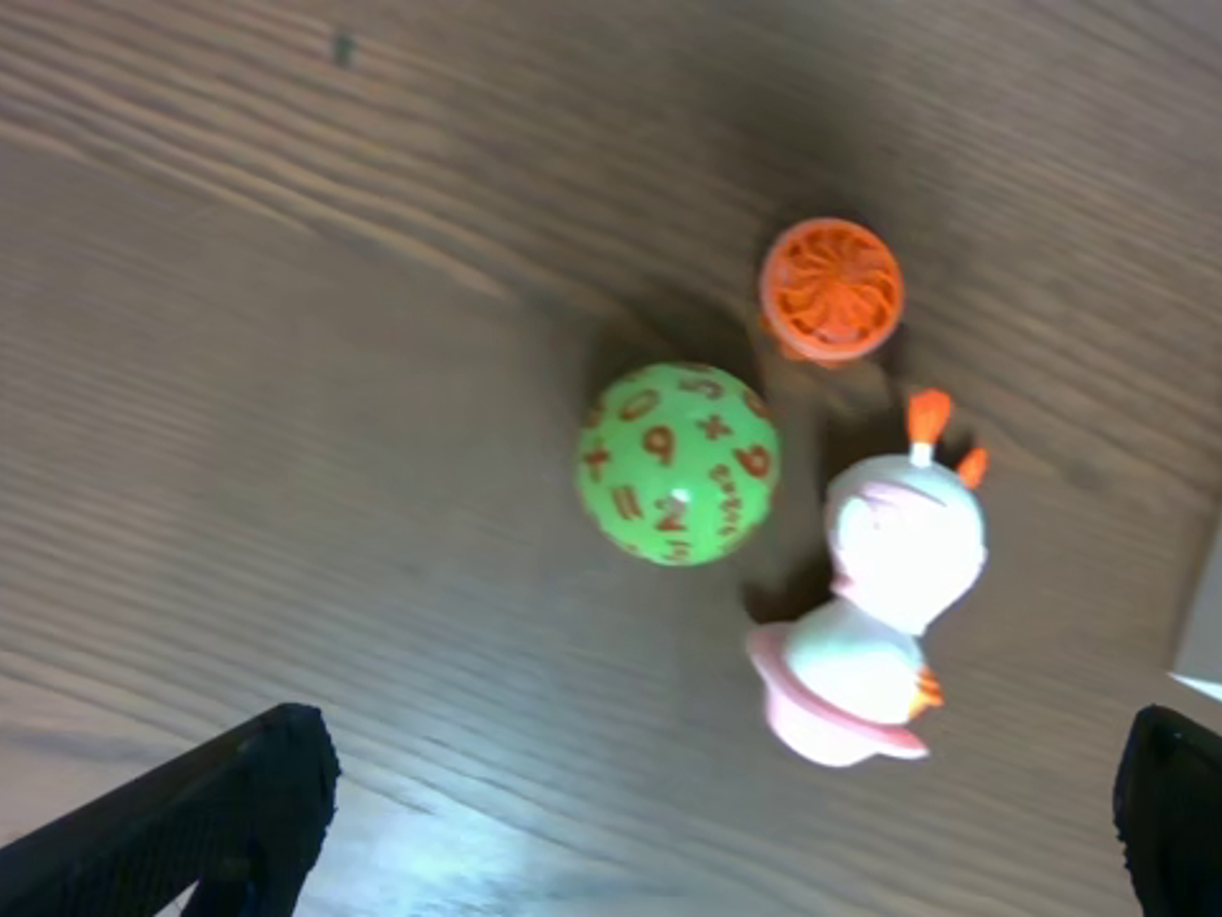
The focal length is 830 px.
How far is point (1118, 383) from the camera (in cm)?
33.6
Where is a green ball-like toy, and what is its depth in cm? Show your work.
Position in the image: (681, 436)
Opposite edges: (677, 365), (677, 564)
Span in the image = 564 − 365 = 199 px
Actual span ≈ 6.1 cm
Distance from the camera = focal length × actual span / span in the image = 830 × 6.1 / 199 = 25.4 cm
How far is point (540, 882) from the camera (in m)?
0.28
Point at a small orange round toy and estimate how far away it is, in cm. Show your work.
Position in the image: (833, 281)
Opposite edges: (832, 220), (832, 365)
Span in the image = 365 − 220 = 145 px
Actual span ≈ 5.3 cm
Distance from the camera = focal length × actual span / span in the image = 830 × 5.3 / 145 = 30.3 cm
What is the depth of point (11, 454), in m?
0.28
